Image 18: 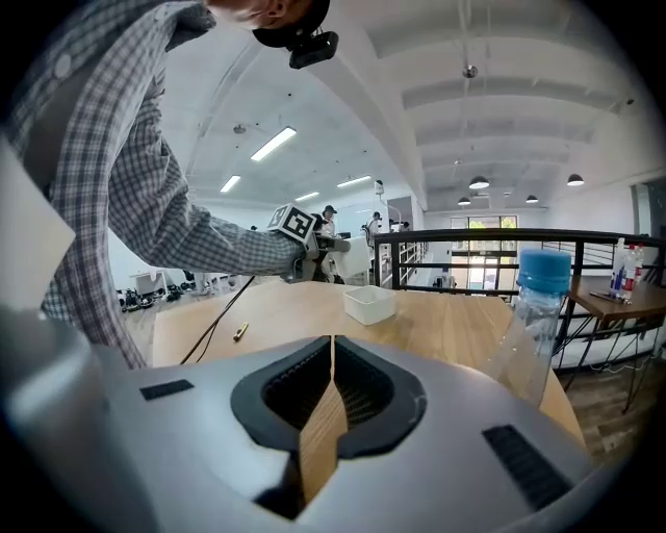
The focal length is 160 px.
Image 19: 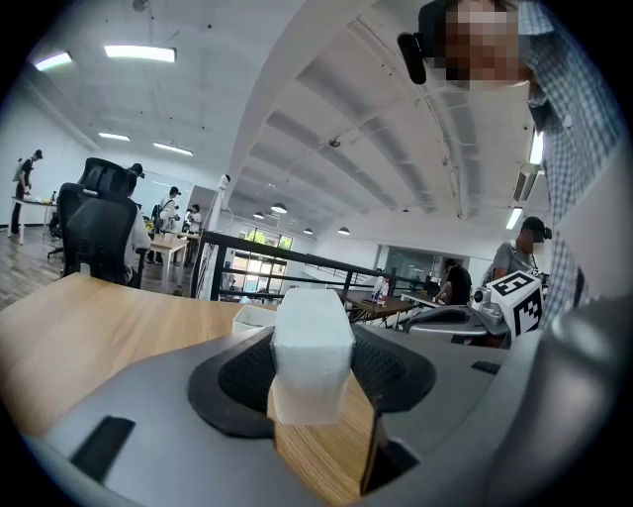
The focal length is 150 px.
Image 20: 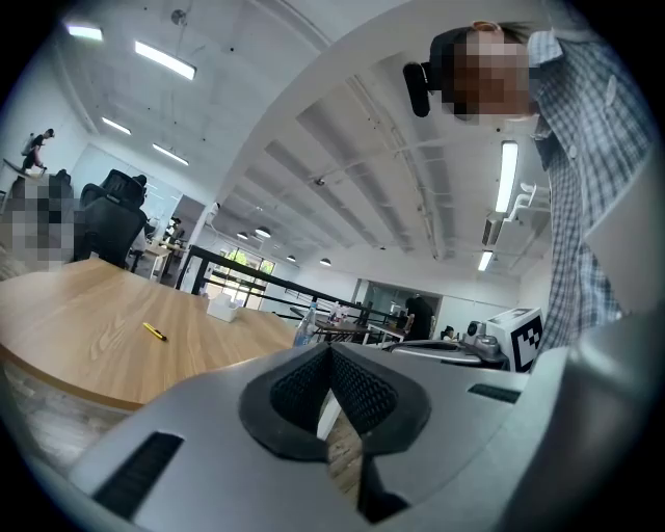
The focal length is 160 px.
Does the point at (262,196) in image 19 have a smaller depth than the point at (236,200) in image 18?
no
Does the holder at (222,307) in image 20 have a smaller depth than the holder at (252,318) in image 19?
no
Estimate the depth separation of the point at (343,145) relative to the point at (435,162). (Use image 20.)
47 centimeters
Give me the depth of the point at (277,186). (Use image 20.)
458 centimeters
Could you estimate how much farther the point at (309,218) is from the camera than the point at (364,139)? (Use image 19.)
416 centimeters
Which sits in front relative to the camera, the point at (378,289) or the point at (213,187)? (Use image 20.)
the point at (213,187)
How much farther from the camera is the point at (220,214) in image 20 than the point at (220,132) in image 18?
356 centimeters
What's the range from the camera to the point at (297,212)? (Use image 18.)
31 centimeters
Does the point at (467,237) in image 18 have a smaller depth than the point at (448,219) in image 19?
yes
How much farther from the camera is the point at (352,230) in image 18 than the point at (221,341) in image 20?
532 centimeters
